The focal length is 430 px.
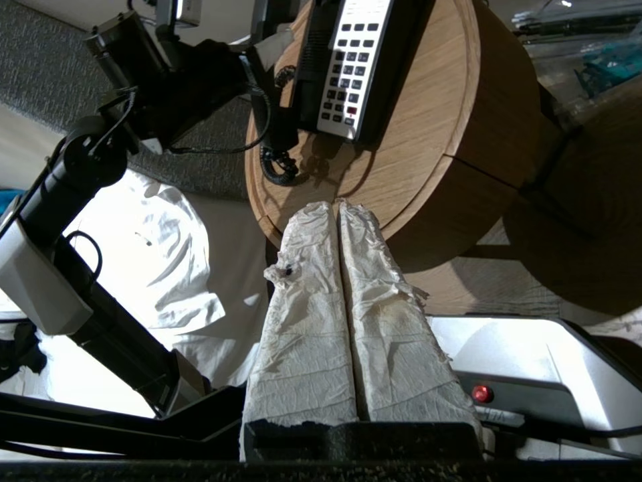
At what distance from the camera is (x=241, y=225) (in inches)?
40.52

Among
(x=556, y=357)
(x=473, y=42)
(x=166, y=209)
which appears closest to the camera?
(x=473, y=42)

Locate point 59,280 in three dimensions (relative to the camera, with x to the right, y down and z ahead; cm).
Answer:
(-29.3, 4.4, 45.9)

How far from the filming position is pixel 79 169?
16.73 inches

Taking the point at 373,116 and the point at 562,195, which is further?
the point at 562,195

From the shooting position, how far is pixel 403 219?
45.6 cm

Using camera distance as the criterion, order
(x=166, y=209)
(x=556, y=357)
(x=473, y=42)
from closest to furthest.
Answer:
1. (x=473, y=42)
2. (x=556, y=357)
3. (x=166, y=209)

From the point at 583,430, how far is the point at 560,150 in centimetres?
54.8

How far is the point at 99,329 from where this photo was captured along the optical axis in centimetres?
50.7

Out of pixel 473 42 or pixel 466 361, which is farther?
pixel 466 361

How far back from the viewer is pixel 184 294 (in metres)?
0.885

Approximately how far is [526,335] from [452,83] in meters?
0.440

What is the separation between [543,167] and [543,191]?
0.212 ft

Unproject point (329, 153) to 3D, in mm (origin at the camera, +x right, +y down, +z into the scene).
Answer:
(8, -114, 565)

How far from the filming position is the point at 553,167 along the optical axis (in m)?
0.930

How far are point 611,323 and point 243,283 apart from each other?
750mm

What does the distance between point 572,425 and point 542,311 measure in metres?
0.315

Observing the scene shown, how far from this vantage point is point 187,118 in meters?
0.453

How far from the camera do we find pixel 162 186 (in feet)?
2.870

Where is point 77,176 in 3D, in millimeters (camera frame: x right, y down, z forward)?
(-253, -67, 428)

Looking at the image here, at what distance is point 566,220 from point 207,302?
0.739m

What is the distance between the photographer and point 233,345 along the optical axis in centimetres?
95.7

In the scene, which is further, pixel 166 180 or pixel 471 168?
pixel 166 180
